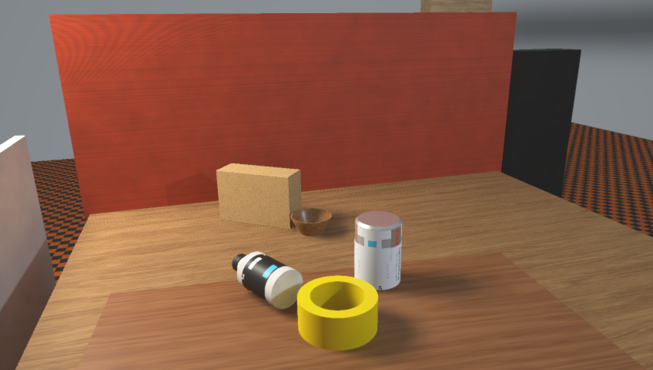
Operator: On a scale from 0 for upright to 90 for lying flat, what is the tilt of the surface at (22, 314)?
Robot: around 0°
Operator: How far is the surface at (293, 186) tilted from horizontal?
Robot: around 90°
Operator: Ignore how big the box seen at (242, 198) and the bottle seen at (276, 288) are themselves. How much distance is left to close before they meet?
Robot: around 21cm
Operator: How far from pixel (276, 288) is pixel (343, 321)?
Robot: around 13cm
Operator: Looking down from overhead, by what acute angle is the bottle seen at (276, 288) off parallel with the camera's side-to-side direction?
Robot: around 46°
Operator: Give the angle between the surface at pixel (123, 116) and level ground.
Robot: around 90°
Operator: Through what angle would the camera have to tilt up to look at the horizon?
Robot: around 18°
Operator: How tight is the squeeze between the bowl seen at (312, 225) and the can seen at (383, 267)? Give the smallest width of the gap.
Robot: around 16cm
